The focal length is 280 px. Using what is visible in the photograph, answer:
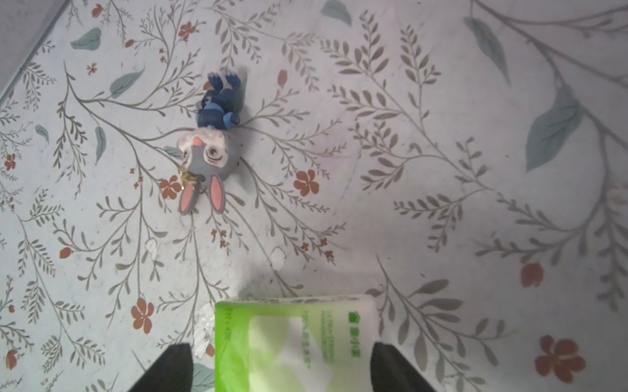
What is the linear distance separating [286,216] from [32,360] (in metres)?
0.20

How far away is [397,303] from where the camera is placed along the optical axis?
0.460ft

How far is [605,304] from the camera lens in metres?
0.13

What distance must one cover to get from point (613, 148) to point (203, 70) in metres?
0.22

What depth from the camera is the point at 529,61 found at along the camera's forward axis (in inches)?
5.91

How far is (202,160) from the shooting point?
0.466 ft

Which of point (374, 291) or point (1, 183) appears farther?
point (1, 183)

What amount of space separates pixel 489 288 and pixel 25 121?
0.34 m

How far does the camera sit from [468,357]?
0.13 metres

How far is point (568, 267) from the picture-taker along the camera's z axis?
0.13 meters

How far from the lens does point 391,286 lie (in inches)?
5.59

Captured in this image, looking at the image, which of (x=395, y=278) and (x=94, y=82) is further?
(x=94, y=82)

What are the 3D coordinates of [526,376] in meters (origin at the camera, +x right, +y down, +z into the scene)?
(0.087, 0.070, 0.127)

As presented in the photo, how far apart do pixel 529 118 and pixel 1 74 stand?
473mm

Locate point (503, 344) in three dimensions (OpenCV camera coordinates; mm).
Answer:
(80, 60, 131)

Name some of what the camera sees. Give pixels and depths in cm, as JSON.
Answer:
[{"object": "bunny keychain", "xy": [207, 147], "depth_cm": 14.2}, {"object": "lone green pack", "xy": [295, 369], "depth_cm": 11.4}]

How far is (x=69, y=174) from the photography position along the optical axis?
0.19 metres
